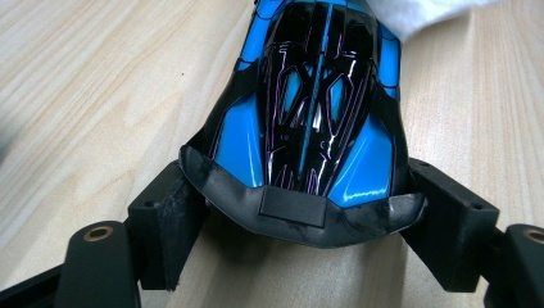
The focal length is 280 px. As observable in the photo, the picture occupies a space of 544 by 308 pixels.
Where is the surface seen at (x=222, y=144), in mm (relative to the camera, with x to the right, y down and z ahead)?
(-14, -3, 77)

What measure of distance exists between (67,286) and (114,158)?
7.8 centimetres

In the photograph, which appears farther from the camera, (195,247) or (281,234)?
(195,247)

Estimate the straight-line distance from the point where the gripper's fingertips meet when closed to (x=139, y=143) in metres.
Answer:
0.07

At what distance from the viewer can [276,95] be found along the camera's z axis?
0.265ft

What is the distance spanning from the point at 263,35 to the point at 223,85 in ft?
0.14

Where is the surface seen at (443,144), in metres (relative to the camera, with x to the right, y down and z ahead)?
(0.073, -0.004, 0.118)

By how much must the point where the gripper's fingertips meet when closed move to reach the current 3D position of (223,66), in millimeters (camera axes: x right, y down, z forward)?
(-33, -51, 24)

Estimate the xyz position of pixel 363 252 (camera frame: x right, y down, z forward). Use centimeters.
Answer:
(3.3, 3.5, 9.9)

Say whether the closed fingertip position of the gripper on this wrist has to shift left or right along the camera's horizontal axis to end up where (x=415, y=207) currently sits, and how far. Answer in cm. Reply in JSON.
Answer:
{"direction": "right", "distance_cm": 2.5}

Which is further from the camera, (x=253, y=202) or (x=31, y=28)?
(x=31, y=28)

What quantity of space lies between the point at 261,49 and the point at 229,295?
8.2 centimetres

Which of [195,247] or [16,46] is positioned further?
[16,46]

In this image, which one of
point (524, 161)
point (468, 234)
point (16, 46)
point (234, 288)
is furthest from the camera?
point (16, 46)

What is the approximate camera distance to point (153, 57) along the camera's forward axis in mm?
140

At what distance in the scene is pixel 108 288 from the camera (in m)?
0.05

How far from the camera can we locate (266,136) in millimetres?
76

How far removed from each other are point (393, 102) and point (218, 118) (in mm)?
52

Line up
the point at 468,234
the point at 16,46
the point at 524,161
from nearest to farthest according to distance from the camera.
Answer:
the point at 468,234, the point at 524,161, the point at 16,46

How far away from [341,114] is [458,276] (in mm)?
49

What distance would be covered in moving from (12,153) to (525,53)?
245 mm

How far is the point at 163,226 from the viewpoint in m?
0.06

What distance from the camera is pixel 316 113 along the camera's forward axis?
0.08 metres

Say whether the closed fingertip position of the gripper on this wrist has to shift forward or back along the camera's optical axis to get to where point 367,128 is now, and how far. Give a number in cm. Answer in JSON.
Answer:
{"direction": "back", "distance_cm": 3.6}

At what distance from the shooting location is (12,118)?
0.405 feet

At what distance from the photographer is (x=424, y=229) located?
0.246 ft

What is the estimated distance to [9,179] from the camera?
0.363ft
